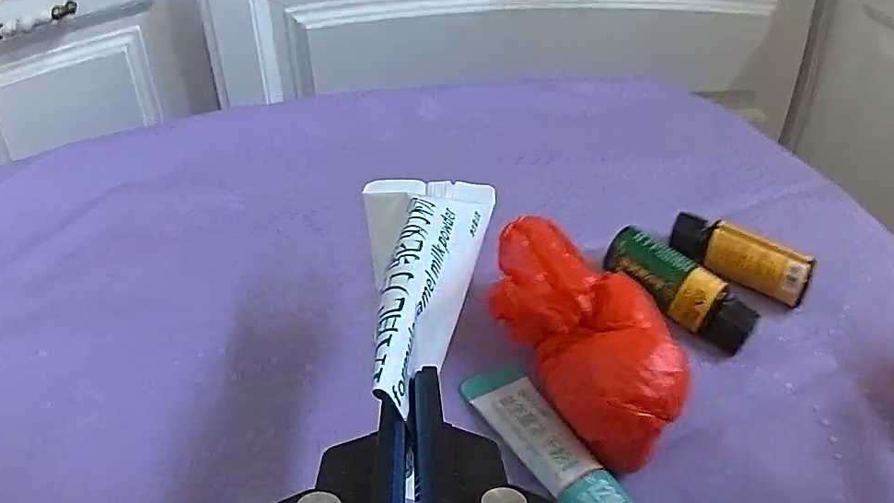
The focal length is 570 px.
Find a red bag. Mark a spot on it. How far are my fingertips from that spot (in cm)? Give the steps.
Where the fingertips would meet: pixel (406, 400), depth ≈ 13.1 cm
Red bag: pixel (612, 368), depth ≈ 16.0 cm
Ahead = object depth − fingertip depth = 16.0 − 13.1 = 2.9 cm
Right of the fingertips ≈ 6.2 cm
Down from the fingertips ≈ 0.0 cm
Distance = √(ahead² + right² + down²) = √(2.9² + 6.2² + 0.0²) = 6.8 cm
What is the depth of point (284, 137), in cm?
33.6
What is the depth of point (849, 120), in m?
0.600
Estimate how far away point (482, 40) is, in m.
0.552
